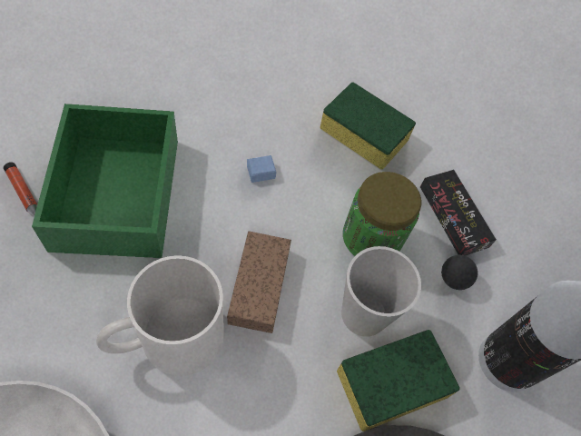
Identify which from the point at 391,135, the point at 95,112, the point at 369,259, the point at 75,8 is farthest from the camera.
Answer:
the point at 75,8

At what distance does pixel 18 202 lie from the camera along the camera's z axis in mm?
671

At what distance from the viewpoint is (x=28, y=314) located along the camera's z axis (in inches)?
23.91

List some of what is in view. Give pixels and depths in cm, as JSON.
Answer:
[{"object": "jar", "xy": [382, 213], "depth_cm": 59.9}, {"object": "box", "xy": [259, 282], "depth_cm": 61.9}]

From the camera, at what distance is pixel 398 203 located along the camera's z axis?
1.989ft

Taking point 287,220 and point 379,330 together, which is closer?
point 379,330

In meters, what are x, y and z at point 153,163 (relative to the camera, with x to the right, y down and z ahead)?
(-0.168, -0.066, 0.711)

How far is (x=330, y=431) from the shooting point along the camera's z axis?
1.895 ft

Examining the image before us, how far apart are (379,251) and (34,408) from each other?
0.361 metres

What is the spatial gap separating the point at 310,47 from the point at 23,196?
43.9 cm

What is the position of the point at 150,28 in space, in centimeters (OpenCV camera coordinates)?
(-20.0, -27.0, 82.7)

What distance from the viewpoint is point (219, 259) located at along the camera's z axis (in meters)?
0.659

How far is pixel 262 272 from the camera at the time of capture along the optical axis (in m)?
0.625

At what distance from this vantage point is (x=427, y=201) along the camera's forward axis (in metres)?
0.725

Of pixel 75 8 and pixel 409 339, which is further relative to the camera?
pixel 75 8

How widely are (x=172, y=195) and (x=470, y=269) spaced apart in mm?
355

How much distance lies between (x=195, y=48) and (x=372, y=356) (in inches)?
19.45

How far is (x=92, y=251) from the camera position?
2.099 ft
